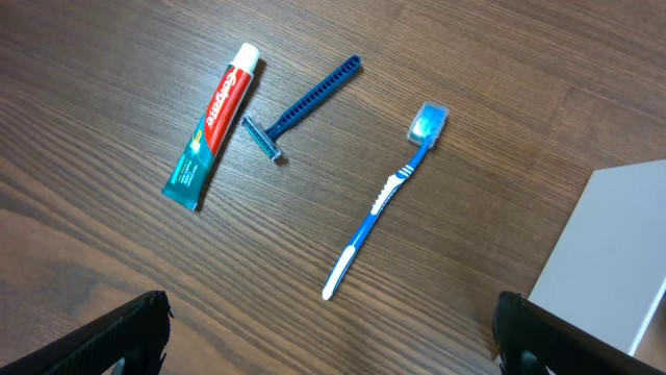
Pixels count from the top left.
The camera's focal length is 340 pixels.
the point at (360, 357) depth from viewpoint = 278 mm
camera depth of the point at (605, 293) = 212 mm
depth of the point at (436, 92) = 294 mm
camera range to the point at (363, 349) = 279 mm
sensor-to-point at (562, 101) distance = 293 mm
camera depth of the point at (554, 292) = 256 mm
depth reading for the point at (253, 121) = 278 mm
